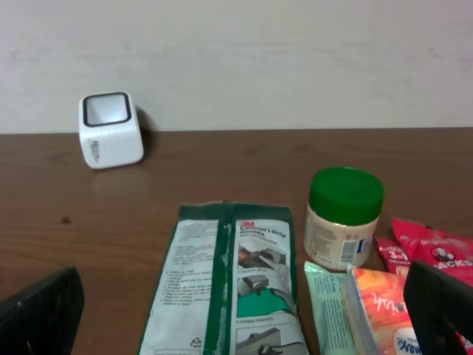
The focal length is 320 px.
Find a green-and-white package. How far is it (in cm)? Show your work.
Pixel: (325, 281)
Opposite edges: (312, 310), (344, 306)
Size in pixels = √((344 - 312)² + (310 - 306)²) = 32 px
True size ≈ 2.6 cm
Depth = focal length × true size / size in pixels = 320 × 2.6 / 32 = 26.0 cm
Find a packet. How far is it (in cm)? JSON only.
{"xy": [223, 311], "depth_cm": 26.2}
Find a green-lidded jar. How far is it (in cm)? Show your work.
Pixel: (347, 190)
Opposite edges: (307, 211), (376, 225)
Size in pixels = √((376 - 307)² + (225 - 211)²) = 70 px
True size ≈ 6.1 cm
Depth = focal length × true size / size in pixels = 320 × 6.1 / 70 = 27.9 cm
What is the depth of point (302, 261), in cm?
32.5
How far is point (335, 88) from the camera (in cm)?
57.7
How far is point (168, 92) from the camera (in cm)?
58.7
